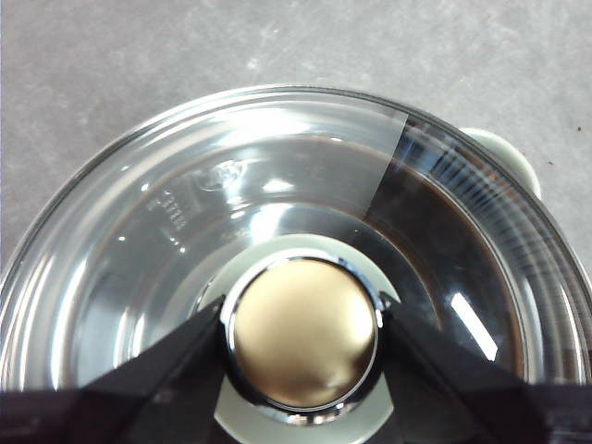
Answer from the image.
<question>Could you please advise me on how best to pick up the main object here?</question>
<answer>Please grip it by the round knob in the middle and lift it gently, keeping it level, as the clear part may be breakable.</answer>
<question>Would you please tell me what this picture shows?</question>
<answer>It shows a close view from above of a shiny, clear round lid with a gold-topped knob at its centre, with a speckled grey surface behind it.</answer>
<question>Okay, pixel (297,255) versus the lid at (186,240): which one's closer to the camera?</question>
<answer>pixel (297,255)</answer>
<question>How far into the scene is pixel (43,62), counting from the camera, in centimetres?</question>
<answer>38.3cm</answer>
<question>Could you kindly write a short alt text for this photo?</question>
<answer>A see-through round lid with a gold-topped knob, seen from above against a grey surface.</answer>
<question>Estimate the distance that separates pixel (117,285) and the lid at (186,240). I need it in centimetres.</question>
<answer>3.7cm</answer>
